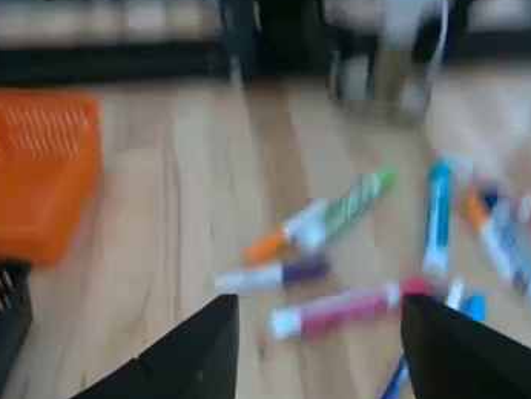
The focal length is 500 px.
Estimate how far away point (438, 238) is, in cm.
38.3
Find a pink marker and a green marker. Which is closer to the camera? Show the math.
Pink marker: at (309, 319), depth ≈ 33.6 cm
Green marker: at (373, 184), depth ≈ 42.0 cm
Compare the depths: 33.6 < 42.0
Closer: pink marker
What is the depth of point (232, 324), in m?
0.09
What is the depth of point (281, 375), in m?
0.32
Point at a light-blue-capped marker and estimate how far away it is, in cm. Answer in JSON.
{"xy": [441, 174], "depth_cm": 43.1}
